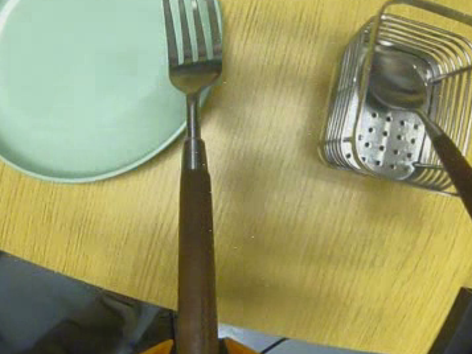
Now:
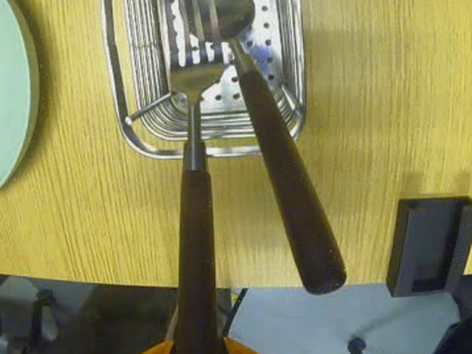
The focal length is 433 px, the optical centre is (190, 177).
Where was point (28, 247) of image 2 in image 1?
[97, 248]
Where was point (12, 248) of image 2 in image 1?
[76, 243]
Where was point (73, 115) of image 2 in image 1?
[217, 130]
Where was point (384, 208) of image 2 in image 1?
[448, 292]
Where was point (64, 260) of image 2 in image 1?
[133, 275]
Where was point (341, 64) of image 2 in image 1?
hidden
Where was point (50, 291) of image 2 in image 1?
out of view
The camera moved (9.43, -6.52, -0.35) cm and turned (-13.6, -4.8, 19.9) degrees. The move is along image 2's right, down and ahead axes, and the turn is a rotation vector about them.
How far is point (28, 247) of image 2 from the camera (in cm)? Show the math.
Same point in image 1: (97, 248)
Lens distortion: too large to triangulate
Depth: about 32.9 cm
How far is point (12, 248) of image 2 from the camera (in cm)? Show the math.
Same point in image 1: (76, 243)
Lens distortion: too large to triangulate
Depth: about 33.2 cm
